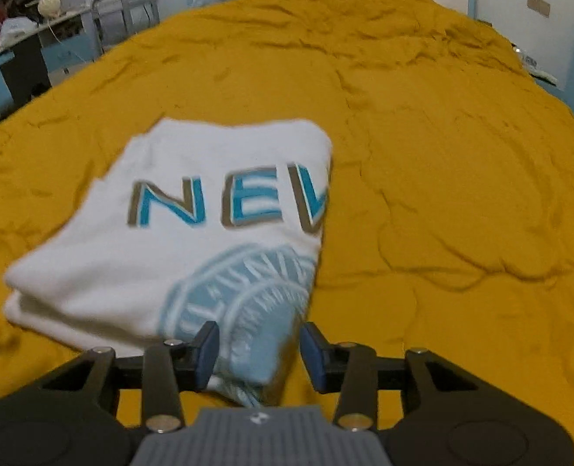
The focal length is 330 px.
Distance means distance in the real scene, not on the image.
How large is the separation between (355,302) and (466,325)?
0.092 meters

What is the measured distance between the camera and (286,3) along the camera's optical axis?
1.006m

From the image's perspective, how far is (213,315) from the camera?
0.187 meters

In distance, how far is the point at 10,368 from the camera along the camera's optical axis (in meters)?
0.174

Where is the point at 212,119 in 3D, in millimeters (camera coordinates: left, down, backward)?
(109, -170, -455)

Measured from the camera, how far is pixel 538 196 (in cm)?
31.9

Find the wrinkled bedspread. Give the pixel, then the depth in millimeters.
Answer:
[460,176], 347 millimeters

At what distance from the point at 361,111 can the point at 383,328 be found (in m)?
0.355

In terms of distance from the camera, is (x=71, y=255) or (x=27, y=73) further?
(x=27, y=73)

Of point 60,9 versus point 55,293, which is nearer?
point 55,293

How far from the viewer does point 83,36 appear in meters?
1.273

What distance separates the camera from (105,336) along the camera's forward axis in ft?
0.633

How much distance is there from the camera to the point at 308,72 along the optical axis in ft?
2.021

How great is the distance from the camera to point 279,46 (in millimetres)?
800

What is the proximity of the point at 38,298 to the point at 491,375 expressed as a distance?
0.336 meters

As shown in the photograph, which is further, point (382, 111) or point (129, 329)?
point (382, 111)

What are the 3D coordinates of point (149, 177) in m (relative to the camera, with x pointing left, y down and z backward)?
(0.138, -0.058, -0.306)

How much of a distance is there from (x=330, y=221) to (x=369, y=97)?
31.4 cm
